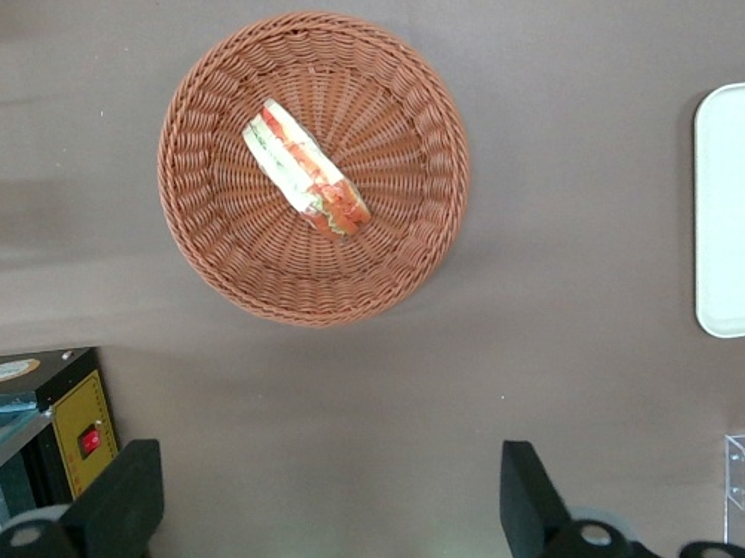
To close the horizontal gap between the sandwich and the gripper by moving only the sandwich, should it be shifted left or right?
right

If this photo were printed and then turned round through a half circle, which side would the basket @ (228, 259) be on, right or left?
right

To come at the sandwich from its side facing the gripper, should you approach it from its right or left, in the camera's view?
right

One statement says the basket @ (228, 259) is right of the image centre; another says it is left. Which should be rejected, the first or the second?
the first

